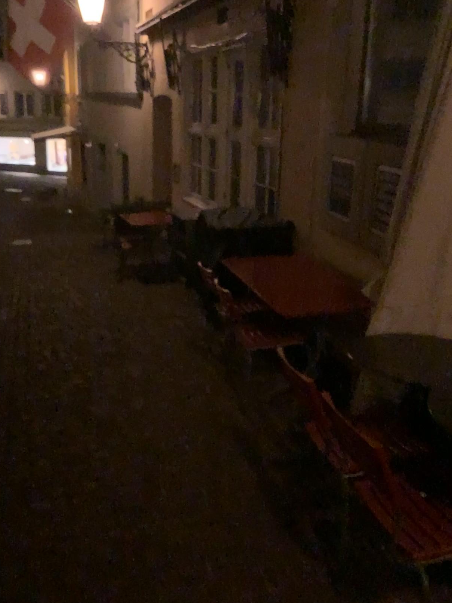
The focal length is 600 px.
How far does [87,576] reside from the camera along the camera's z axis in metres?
2.31

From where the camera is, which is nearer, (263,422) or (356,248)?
(263,422)

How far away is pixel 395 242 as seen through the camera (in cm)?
277

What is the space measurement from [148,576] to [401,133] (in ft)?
9.73

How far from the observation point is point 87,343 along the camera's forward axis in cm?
500

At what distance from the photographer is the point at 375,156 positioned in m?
3.97

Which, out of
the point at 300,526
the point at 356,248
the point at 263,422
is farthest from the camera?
the point at 356,248

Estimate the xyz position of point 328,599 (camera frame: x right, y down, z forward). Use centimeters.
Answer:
(36, 104, 218)

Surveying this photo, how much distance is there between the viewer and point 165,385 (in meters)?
4.13

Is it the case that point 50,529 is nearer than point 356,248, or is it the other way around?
point 50,529

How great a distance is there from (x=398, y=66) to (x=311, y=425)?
2618 mm

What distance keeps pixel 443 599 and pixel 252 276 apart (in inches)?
102

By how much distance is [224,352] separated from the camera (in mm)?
4655

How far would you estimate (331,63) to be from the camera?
4767 mm

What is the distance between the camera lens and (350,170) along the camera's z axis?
4.27 m

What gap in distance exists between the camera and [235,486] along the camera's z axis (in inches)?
114

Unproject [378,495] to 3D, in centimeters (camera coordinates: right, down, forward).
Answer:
(50, 64, 202)

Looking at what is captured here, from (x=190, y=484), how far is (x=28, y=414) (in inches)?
52.6

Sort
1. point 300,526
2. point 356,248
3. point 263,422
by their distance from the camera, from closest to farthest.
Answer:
1. point 300,526
2. point 263,422
3. point 356,248

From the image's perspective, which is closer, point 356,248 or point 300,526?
point 300,526

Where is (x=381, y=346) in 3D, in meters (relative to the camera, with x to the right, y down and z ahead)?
(0.65, 0.19, 2.53)

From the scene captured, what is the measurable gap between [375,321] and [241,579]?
123 centimetres

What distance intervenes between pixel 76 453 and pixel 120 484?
43cm
